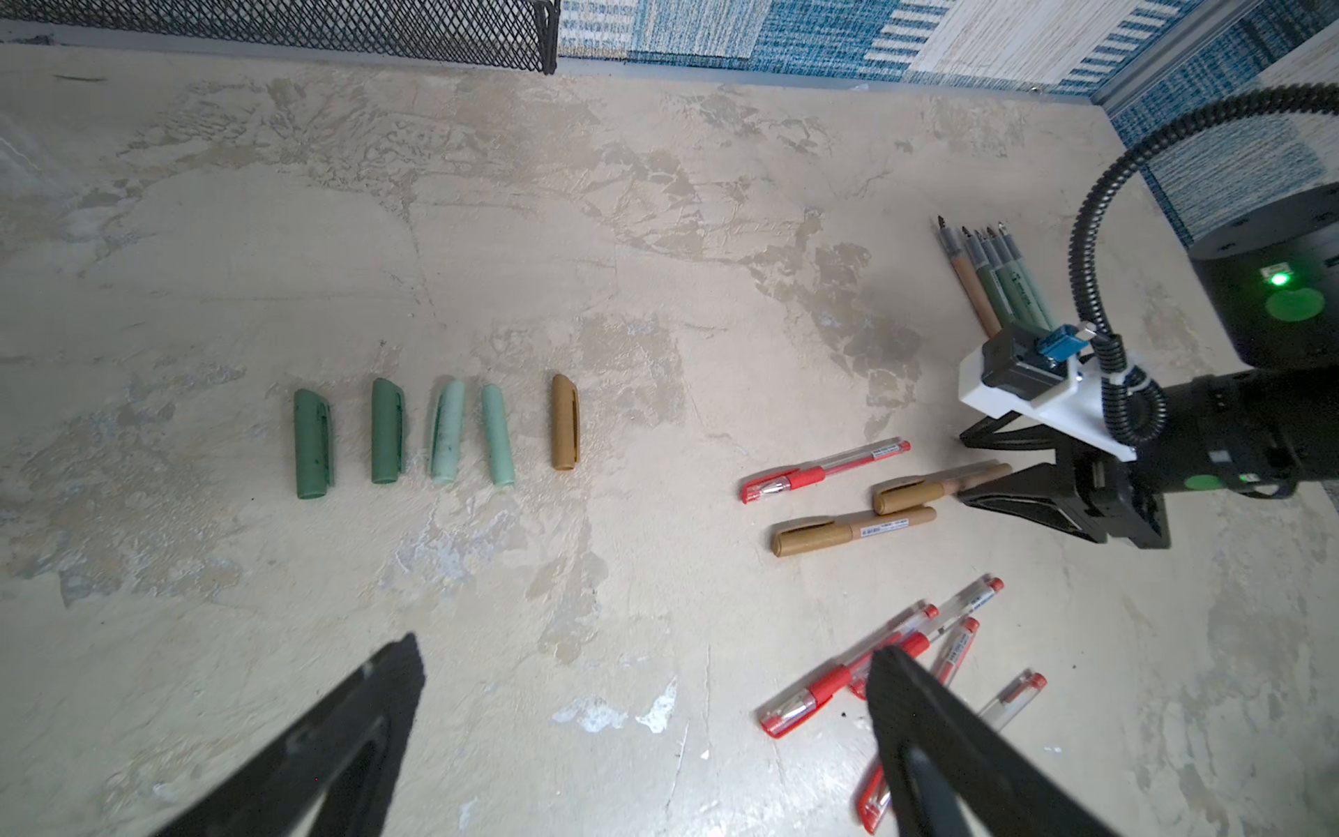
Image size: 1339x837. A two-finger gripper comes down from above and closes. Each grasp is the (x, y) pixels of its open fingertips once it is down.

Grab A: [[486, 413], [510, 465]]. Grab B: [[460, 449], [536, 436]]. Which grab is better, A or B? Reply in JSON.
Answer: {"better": "B", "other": "too_narrow"}

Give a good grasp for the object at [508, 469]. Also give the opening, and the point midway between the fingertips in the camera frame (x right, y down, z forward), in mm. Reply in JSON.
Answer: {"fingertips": [[469, 443], [527, 433]], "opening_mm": 34, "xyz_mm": [-90, 20, 291]}

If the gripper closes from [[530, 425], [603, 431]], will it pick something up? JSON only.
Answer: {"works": true}

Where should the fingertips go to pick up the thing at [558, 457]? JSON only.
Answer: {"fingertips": [[535, 424], [598, 427]]}

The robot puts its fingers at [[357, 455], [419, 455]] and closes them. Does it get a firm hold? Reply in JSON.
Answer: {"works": true}

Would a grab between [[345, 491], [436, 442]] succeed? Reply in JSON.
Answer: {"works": false, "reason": "blocked"}

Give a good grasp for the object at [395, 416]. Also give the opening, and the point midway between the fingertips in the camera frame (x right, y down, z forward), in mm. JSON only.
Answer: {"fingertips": [[378, 501], [399, 372]], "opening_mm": 74, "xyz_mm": [-150, 17, 278]}

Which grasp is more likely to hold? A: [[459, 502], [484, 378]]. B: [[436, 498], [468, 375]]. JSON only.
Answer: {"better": "B", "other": "slips"}

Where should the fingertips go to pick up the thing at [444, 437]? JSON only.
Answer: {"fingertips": [[439, 495], [460, 377]]}

